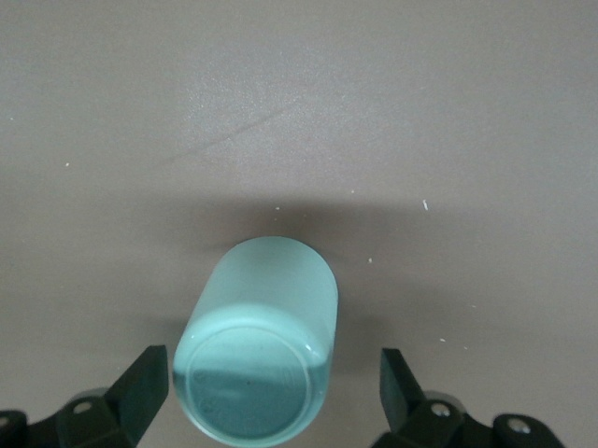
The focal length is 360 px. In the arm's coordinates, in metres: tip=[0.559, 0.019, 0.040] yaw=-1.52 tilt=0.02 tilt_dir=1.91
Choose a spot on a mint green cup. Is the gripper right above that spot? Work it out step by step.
Mint green cup: at (258, 349)
Spot straight below the gripper: (277, 356)
Error right in the image ≈ -0.003 m
Error up in the image ≈ 0.022 m
Image right, in the arm's axes = (cos(yaw), sin(yaw)) = (cos(-1.52), sin(-1.52)) = (0.051, -0.999)
Image up, in the arm's axes = (-sin(yaw), cos(yaw)) = (0.999, 0.051)
Move = error right × image right + error up × image up = -0.003 × (0.051, -0.999) + 0.022 × (0.999, 0.051) = (0.022, 0.004) m
Target = tip + move = (0.559, 0.019) + (0.022, 0.004) = (0.581, 0.023) m
Length of the move = √(0.022² + 0.004²) = 0.022 m
Lined up (within 0.02 m)? 0.022 ≥ 0.02, so no
